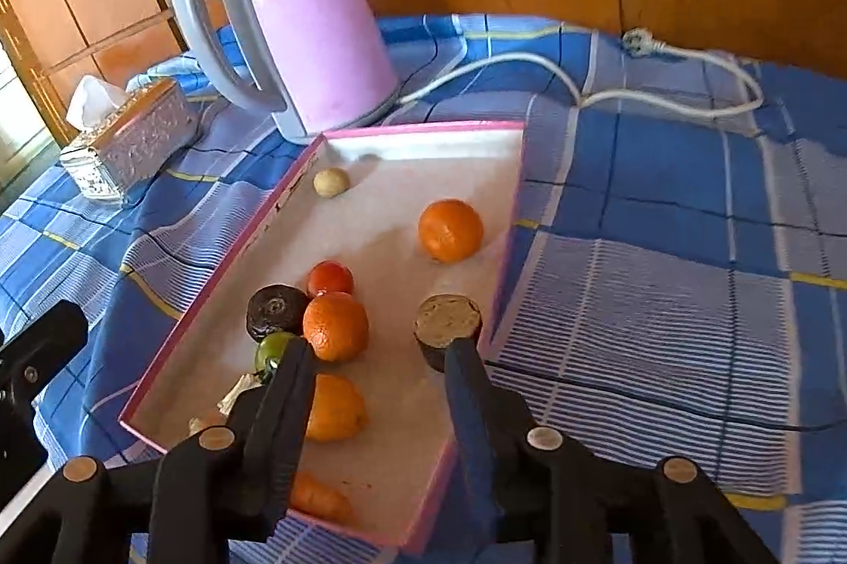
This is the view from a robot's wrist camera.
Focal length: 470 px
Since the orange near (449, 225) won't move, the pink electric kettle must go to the right in the image to meet it.
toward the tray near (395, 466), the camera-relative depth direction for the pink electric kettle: closer
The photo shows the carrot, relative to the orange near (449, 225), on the left.
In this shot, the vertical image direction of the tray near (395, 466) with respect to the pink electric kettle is down.
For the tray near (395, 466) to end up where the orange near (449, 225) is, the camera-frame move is 3.4 centimeters right, 11.6 centimeters up and 7.2 centimeters forward.
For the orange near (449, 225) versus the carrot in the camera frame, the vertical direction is up.
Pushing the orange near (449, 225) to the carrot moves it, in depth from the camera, closer
